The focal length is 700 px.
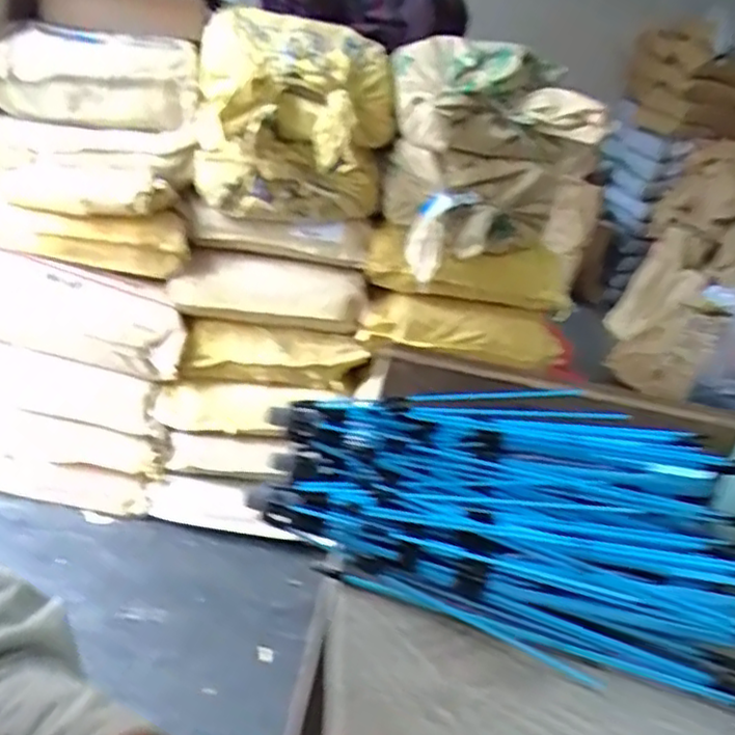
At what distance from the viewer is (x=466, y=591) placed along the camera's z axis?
418mm

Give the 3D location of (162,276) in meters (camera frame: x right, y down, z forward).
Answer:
(-0.409, -0.181, 1.389)

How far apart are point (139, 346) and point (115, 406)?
0.161m

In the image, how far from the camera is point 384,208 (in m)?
1.389

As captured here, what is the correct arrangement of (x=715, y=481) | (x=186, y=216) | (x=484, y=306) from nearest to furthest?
(x=715, y=481)
(x=186, y=216)
(x=484, y=306)

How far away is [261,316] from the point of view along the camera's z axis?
1437mm

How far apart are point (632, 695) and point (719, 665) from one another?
6.7 cm

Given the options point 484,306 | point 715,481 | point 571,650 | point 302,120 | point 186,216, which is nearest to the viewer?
point 571,650

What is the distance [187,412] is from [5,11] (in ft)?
2.649

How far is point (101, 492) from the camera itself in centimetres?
152.9

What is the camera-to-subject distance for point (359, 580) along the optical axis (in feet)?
1.356

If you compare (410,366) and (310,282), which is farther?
(310,282)

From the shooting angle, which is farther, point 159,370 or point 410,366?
point 159,370

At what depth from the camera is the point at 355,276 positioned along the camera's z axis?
4.749 feet

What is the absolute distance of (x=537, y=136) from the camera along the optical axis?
1389 mm

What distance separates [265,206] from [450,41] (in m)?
0.474

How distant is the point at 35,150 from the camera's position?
127.6cm

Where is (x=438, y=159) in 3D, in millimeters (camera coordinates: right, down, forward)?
(130, -379, 1271)

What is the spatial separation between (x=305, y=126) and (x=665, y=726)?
3.609 feet

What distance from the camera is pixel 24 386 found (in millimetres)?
1455

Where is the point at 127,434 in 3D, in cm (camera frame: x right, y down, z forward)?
(-51.5, 14.4, 149.5)

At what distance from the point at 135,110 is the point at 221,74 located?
0.578ft

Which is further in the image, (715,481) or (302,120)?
(302,120)
